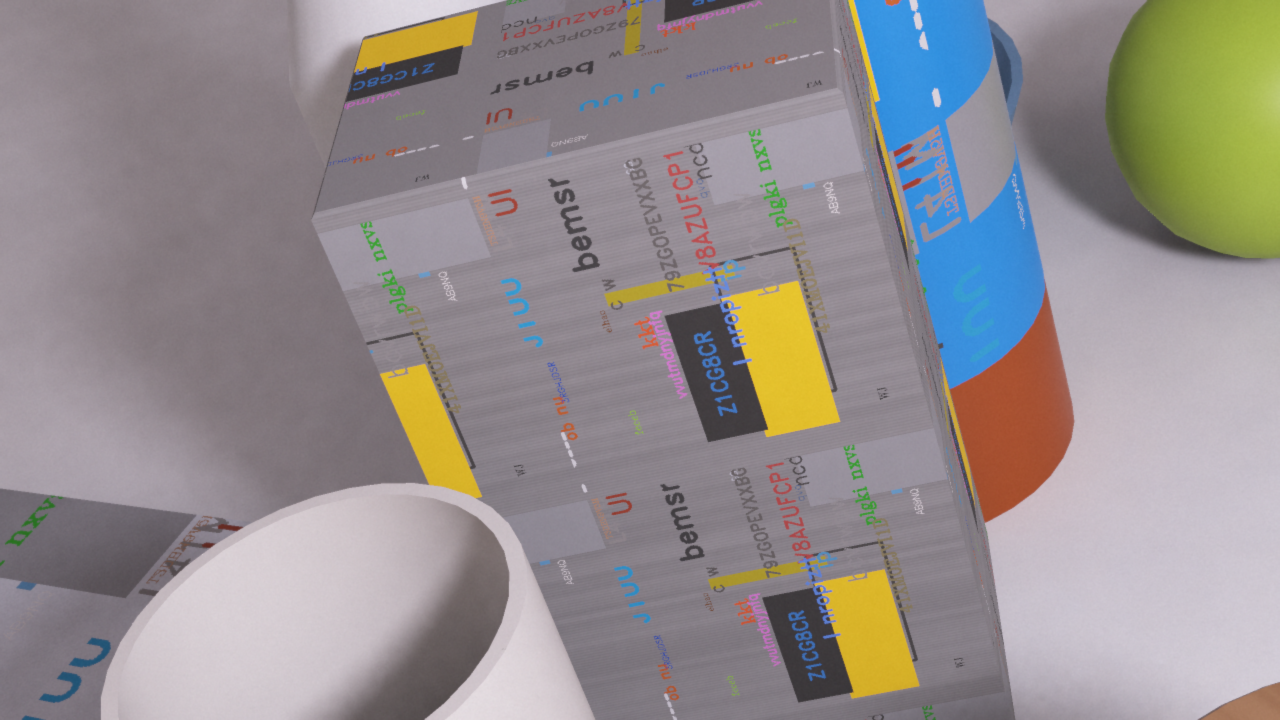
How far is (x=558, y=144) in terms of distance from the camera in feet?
1.219

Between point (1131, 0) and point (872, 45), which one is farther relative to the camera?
point (1131, 0)

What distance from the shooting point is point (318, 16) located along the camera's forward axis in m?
0.448

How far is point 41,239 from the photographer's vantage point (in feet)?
2.495

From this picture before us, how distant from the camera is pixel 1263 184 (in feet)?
1.682

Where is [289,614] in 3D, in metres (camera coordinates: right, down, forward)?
(-0.064, 0.046, 0.399)

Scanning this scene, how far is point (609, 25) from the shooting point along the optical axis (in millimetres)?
402

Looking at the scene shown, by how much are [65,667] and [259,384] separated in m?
0.125

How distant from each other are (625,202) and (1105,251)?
0.238 m

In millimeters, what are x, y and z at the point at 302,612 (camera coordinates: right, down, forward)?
(-62, 46, 400)

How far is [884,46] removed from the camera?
435 mm

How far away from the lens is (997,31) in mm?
609

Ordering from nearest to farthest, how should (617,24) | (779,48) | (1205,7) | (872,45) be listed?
1. (779,48)
2. (617,24)
3. (872,45)
4. (1205,7)

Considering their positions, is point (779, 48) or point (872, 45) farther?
point (872, 45)

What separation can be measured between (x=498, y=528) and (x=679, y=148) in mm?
71

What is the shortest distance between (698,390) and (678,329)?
14 millimetres

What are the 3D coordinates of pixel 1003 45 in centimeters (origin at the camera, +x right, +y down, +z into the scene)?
(10.0, -8.6, 60.2)

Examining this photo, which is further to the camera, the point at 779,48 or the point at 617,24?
the point at 617,24

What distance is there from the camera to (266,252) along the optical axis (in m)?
0.707

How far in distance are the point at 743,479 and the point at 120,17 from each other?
57.1 cm

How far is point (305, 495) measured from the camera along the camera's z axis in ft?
1.941

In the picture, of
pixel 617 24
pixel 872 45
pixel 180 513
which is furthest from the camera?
pixel 180 513

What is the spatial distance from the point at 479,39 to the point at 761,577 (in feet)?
0.380
